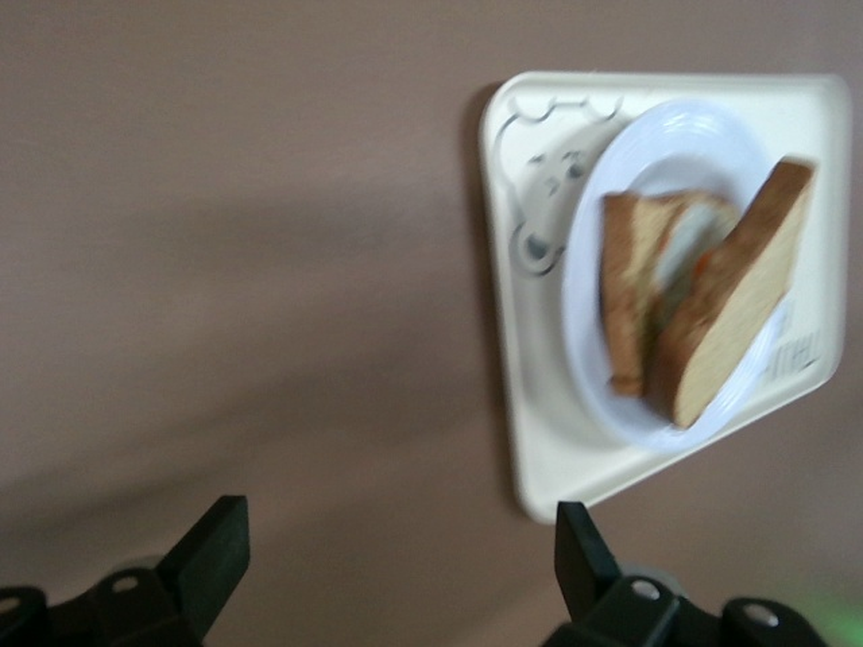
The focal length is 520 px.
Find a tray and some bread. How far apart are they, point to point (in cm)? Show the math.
Tray: pixel (549, 121), depth ≈ 30.5 cm
Bread: pixel (708, 336), depth ≈ 28.8 cm
Offset across the image ≈ 15.1 cm
Depth offset = 30.5 - 28.8 = 1.7 cm
Straight-line distance = √(offset across the image² + depth offset²) = √(15.1² + 1.7²) = 15.2 cm
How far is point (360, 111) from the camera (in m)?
0.250
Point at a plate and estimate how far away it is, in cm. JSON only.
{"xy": [688, 142], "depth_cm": 35.1}
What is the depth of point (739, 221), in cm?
30.9
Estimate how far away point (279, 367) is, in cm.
24.5
